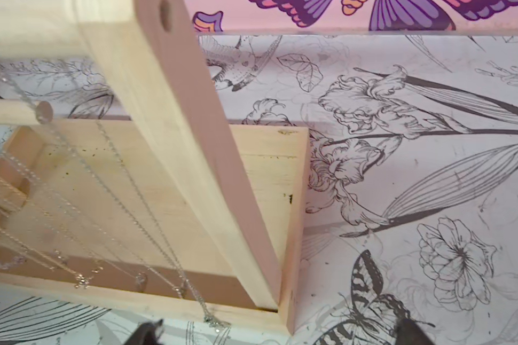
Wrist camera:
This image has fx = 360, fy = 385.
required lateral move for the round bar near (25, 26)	left
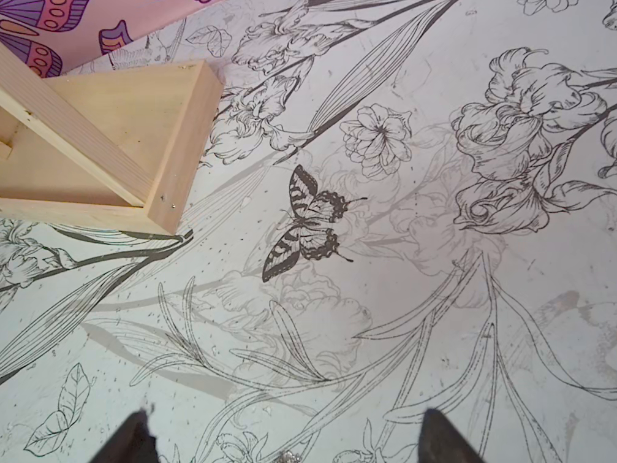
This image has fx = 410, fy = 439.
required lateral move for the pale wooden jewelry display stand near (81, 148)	left
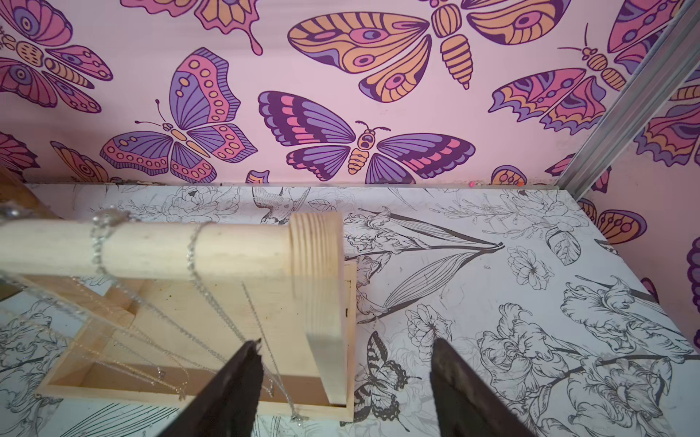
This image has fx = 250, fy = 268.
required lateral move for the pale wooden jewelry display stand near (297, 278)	left
